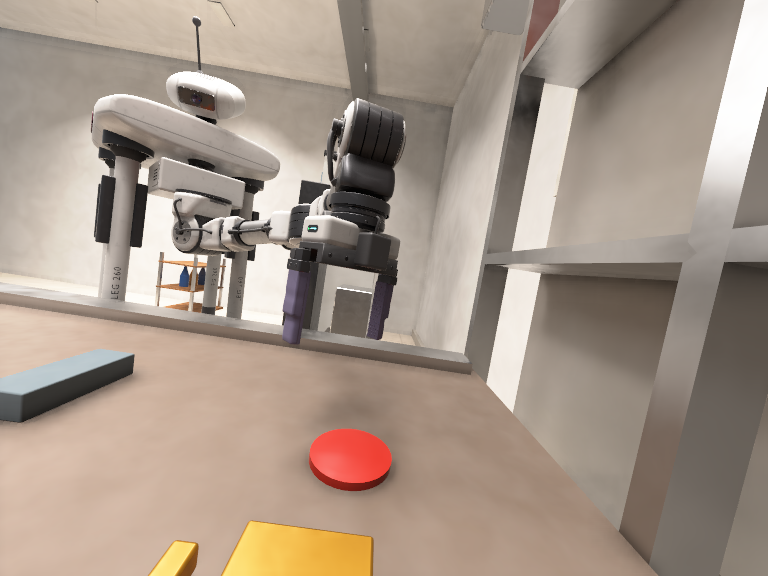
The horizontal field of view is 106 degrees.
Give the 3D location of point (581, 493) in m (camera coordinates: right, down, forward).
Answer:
(0.212, 0.220, 0.312)

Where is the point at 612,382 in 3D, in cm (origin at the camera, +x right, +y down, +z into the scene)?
(37.3, 15.4, 47.6)

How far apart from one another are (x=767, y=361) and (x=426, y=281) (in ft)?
15.288

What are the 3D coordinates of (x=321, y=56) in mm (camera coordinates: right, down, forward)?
(-897, -3322, 4182)

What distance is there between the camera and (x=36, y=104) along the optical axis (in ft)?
15.789

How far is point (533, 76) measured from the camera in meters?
0.685

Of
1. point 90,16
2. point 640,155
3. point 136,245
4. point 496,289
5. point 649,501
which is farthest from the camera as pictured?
point 90,16

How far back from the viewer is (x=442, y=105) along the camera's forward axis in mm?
4910

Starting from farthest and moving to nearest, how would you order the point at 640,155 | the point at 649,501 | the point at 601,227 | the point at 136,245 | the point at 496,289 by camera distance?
1. the point at 136,245
2. the point at 496,289
3. the point at 601,227
4. the point at 640,155
5. the point at 649,501

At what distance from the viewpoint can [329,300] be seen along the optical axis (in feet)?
9.654

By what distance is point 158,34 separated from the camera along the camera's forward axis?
427.2cm

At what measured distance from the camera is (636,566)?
0.235 metres

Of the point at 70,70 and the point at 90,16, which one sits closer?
the point at 90,16

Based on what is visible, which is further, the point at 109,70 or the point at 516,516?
the point at 109,70

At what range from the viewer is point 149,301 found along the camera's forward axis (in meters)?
4.658

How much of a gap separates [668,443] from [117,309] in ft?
2.922

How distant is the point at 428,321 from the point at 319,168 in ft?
10.351

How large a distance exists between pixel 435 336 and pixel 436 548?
3.434 metres

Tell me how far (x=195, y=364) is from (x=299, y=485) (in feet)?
1.042

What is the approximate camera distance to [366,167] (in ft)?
1.021

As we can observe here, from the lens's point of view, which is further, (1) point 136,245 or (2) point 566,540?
(1) point 136,245

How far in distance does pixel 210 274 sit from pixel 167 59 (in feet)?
19.423

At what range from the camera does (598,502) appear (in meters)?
0.467
